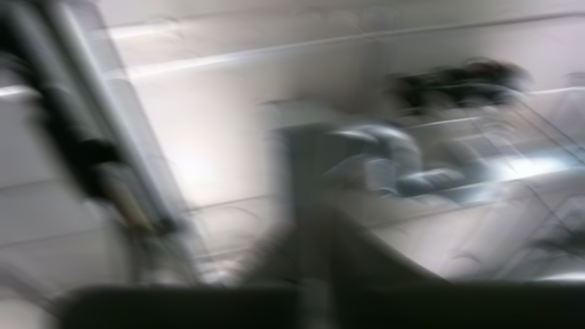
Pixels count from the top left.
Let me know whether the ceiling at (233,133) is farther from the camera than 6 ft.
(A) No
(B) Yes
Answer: B
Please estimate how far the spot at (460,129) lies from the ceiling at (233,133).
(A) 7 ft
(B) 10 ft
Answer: A
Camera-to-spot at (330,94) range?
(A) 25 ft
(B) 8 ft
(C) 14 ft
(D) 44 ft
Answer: B
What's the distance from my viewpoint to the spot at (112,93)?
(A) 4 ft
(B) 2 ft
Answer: A
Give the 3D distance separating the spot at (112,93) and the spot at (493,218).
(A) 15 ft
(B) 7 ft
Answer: A
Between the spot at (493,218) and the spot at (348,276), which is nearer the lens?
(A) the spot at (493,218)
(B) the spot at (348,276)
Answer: B
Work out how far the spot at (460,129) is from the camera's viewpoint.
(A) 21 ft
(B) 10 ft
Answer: B
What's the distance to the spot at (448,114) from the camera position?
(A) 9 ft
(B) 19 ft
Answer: A
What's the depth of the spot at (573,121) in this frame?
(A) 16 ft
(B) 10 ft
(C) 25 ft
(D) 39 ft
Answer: B
